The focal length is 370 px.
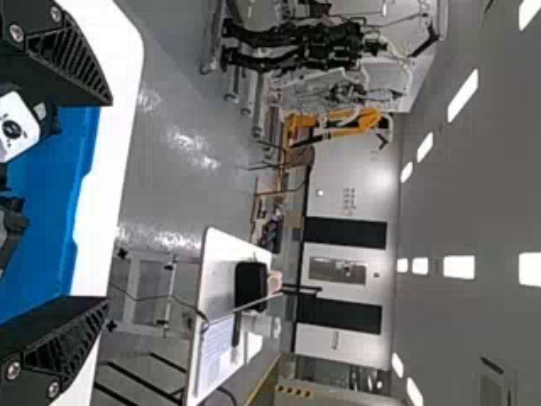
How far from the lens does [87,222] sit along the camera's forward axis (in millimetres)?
531

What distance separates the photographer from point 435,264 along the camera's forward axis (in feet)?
20.605

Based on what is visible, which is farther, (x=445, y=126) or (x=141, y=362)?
(x=445, y=126)

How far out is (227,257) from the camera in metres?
1.468

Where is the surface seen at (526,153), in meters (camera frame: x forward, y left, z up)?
(3.515, -2.339, 0.458)

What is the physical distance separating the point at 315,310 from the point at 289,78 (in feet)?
21.885

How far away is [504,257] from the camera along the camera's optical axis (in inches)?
149.29

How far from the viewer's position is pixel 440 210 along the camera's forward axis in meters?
6.219

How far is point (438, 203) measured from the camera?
632.5 cm

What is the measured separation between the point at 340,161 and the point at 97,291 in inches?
370.57

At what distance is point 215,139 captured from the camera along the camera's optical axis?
10.781 ft

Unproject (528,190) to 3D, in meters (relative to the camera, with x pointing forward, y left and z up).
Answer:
(3.419, -2.288, 0.113)

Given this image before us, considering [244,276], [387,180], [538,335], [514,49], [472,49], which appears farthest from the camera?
[387,180]

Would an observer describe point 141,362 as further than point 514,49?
No

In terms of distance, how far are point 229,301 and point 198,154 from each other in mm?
1698

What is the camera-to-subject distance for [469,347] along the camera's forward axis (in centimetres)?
452.3

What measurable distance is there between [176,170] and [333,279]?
7.814m

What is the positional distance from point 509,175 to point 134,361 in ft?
12.519

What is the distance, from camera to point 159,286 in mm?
2381

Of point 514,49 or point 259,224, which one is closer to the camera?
point 514,49

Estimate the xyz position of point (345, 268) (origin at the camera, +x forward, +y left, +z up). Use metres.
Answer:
(9.649, -1.925, -1.688)

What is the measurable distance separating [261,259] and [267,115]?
10.959 ft

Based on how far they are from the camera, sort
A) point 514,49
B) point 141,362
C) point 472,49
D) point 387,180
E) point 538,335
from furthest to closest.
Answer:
point 387,180, point 472,49, point 514,49, point 538,335, point 141,362
